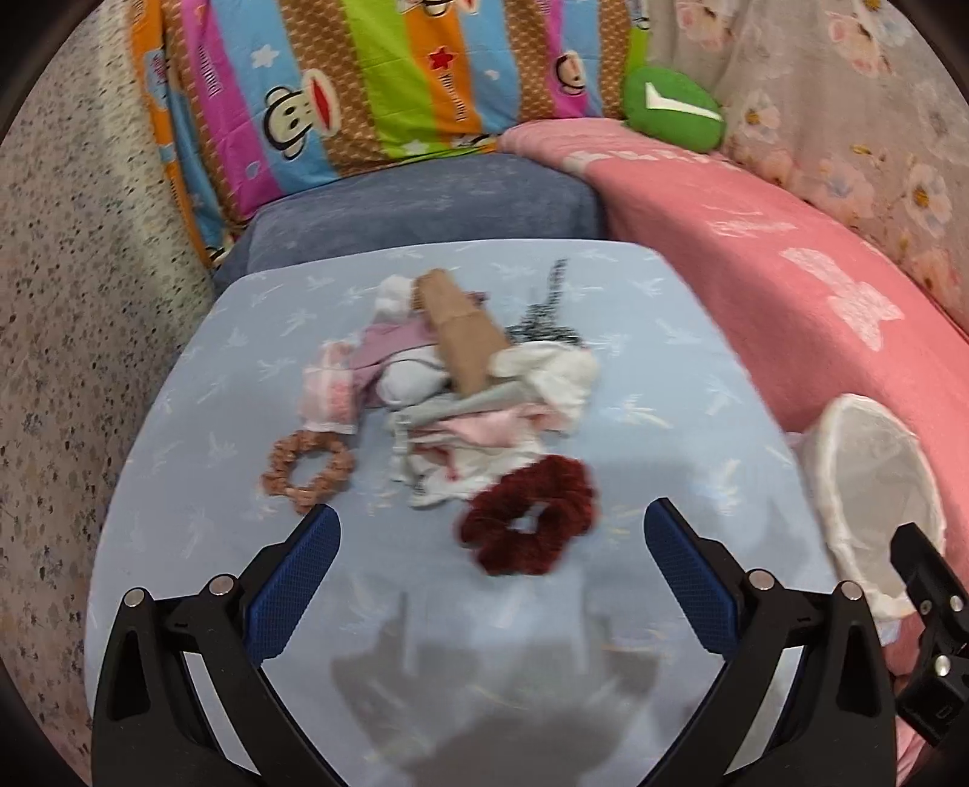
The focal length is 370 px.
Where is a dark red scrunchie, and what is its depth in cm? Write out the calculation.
Location: (556, 482)
Edge pixels: (501, 478), (563, 552)
Size in pixels = sqrt((563 - 501)^2 + (552 - 478)^2) = 97 px
Actual size: about 5.9 cm
Distance = focal length * actual size / size in pixels = 370 * 5.9 / 97 = 22.5 cm
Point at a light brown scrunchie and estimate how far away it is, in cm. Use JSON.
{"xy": [304, 441], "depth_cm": 25.6}
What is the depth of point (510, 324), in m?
0.356
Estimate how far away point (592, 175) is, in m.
0.650
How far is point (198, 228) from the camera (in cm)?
61.1
